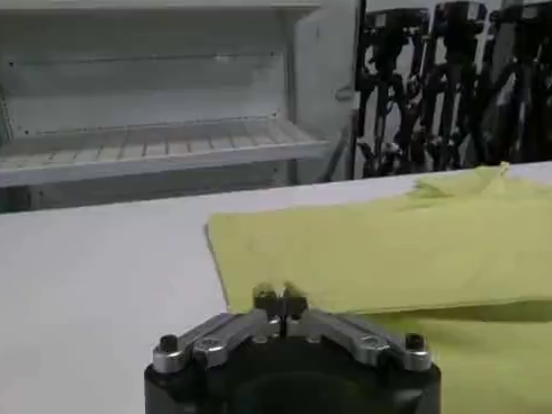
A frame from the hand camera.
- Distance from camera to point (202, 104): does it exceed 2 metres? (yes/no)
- no
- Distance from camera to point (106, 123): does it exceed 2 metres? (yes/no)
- no
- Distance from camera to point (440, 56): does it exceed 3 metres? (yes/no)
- no
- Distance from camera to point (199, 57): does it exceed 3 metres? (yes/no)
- no
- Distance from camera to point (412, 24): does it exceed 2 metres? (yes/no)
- no
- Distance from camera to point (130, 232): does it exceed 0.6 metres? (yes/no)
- no
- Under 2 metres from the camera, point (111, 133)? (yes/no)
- yes
